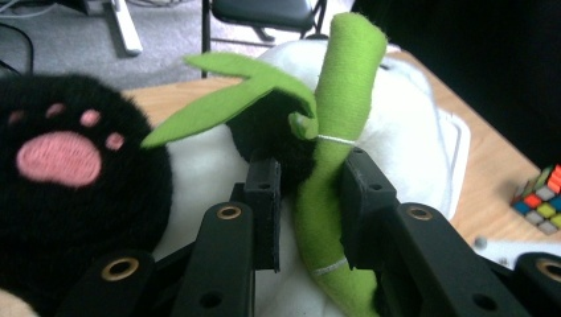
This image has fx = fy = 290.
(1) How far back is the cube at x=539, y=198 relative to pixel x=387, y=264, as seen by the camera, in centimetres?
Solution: The gap is 29.7 cm.
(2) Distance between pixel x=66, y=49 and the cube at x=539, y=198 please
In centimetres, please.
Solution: They're about 173.4 cm apart.
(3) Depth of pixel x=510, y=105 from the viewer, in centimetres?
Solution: That's 104.6 cm.
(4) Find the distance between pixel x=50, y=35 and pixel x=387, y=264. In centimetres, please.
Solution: Somewhere around 182.6 cm.
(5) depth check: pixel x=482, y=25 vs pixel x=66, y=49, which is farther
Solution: Farther: pixel x=66, y=49
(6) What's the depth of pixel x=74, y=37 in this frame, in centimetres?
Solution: Somewhere near 138.5 cm.
